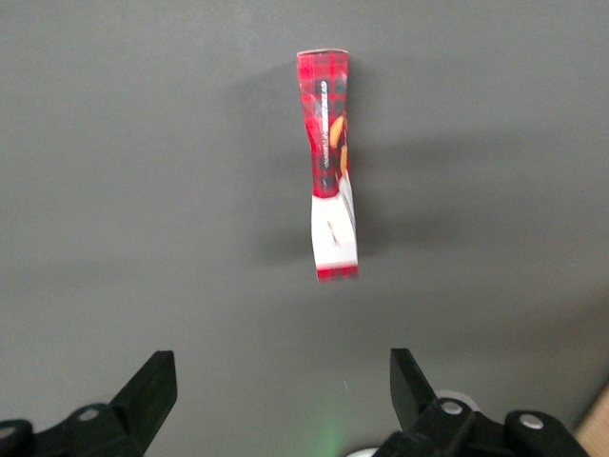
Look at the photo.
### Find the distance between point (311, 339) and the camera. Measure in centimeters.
51.7

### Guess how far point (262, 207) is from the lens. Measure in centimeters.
43.7

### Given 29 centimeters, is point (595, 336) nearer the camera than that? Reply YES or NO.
NO

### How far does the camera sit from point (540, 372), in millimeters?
542

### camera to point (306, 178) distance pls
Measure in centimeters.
42.3

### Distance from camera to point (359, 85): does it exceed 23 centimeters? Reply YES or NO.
YES

